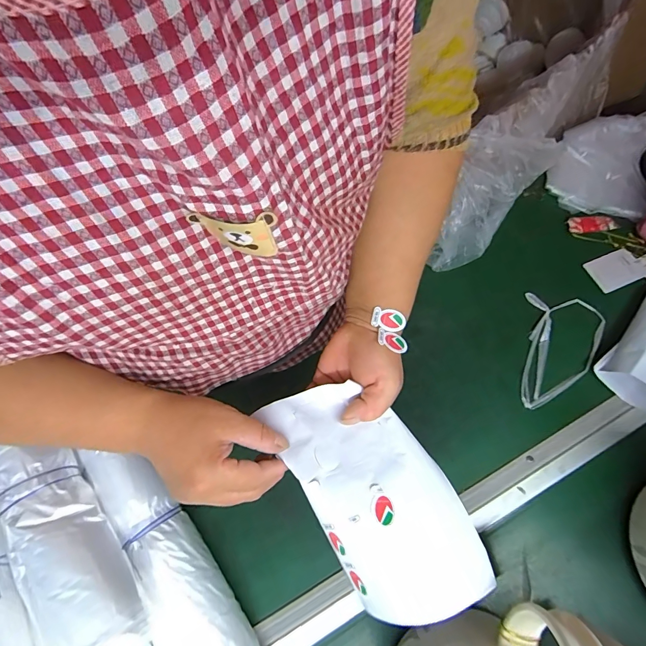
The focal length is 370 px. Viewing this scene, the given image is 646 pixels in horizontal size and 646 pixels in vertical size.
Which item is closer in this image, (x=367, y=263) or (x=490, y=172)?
(x=367, y=263)

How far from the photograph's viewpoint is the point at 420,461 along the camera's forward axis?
30.2cm

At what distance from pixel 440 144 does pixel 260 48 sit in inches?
7.71

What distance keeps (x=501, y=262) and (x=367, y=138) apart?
0.381m

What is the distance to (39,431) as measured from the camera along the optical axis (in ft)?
0.873

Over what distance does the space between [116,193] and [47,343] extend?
0.331ft

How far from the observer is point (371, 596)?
28.0cm

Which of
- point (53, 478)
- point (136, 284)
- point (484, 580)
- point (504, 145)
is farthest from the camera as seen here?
point (504, 145)

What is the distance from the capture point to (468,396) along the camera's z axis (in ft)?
1.540

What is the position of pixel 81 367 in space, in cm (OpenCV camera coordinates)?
(-19.1, 3.5, 29.1)

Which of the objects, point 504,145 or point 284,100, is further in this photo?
point 504,145

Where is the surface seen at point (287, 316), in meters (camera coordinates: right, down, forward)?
(-0.032, -0.006, 0.326)

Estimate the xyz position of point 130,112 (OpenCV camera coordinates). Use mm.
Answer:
(-68, -75, 131)

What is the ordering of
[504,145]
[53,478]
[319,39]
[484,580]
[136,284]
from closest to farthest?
[319,39] < [136,284] < [484,580] < [53,478] < [504,145]

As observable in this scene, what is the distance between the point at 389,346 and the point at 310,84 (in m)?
0.203

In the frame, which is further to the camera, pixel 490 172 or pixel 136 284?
pixel 490 172

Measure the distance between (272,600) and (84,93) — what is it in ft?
1.507

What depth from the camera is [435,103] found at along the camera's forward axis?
0.287m

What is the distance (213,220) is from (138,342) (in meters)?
0.112

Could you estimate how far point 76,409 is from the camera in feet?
0.883

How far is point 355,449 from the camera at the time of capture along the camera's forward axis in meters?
0.309

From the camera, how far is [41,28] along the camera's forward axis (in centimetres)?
10.9

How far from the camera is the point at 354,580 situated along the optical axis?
0.286 m
